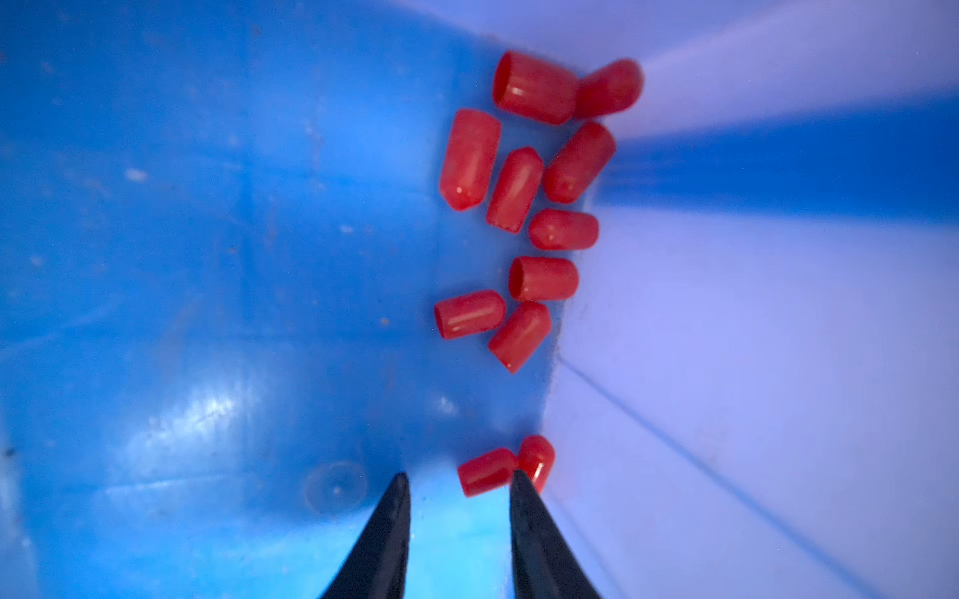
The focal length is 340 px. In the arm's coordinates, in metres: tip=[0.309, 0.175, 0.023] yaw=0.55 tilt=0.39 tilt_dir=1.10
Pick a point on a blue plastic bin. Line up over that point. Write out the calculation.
Blue plastic bin: at (235, 242)
Where the gripper would land: (456, 466)
Gap right in the image ≈ -0.049 m
Gap up in the image ≈ 0.065 m
Image right, in the arm's axes = (cos(yaw), sin(yaw)) = (cos(0.55), sin(0.55)) = (0.853, 0.523)
Image up, in the arm's axes = (-sin(yaw), cos(yaw)) = (-0.523, 0.853)
Move = gap right × image right + gap up × image up = -0.049 × (0.853, 0.523) + 0.065 × (-0.523, 0.853) = (-0.076, 0.030) m
Goal = tip + move = (0.309, 0.175) + (-0.076, 0.030) = (0.233, 0.205) m
Length of the move = √((-0.076)² + 0.030²) = 0.082 m
Lined up already (within 0.02 m)? 0.082 ≥ 0.02, so no
